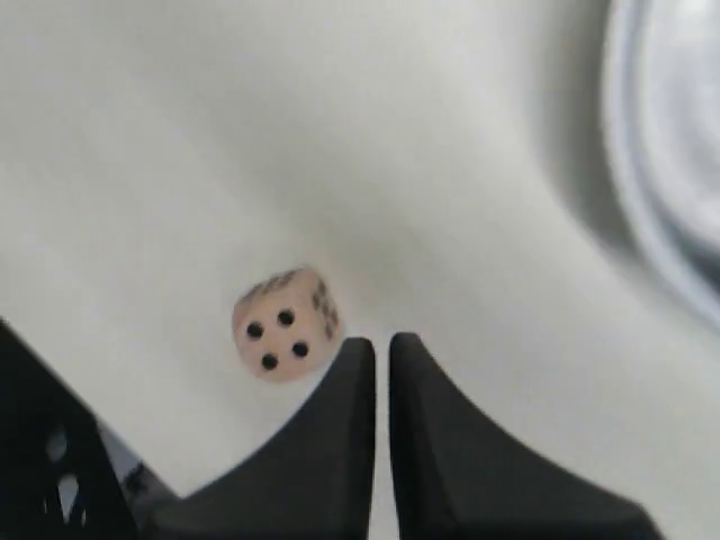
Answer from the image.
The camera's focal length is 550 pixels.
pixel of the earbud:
No earbud visible.
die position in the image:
(282, 322)
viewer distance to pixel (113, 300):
8 inches.
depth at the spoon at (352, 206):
No spoon in this image.
